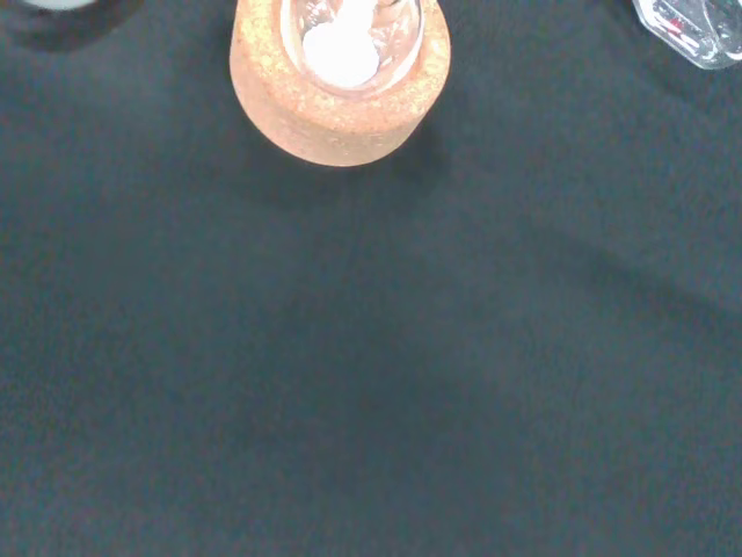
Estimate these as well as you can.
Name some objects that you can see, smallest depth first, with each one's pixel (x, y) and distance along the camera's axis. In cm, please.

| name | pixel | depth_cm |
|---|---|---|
| round cork stand | [317, 125] | 23.9 |
| glass flask | [348, 48] | 24.8 |
| white round object | [346, 57] | 24.8 |

